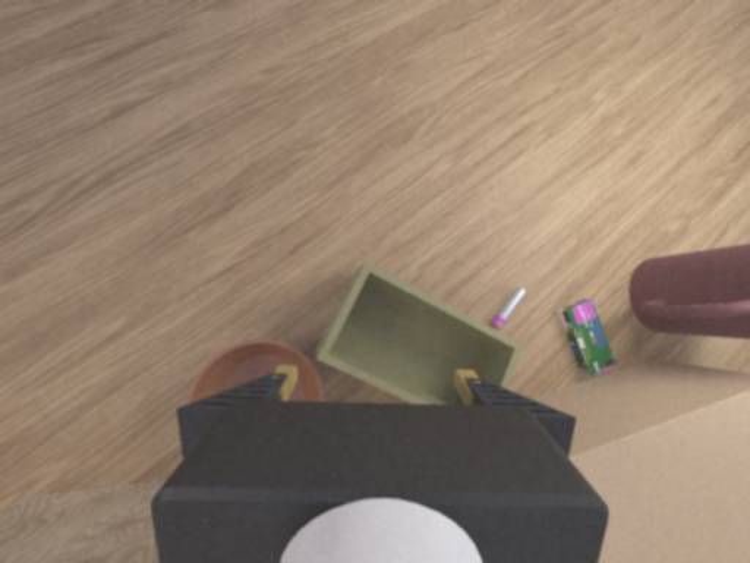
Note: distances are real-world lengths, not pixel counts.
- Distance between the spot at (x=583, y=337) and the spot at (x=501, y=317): 8.9 cm
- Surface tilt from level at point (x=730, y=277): 90 deg
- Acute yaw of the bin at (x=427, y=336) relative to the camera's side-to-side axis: 26 deg
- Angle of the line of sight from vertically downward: 13 deg
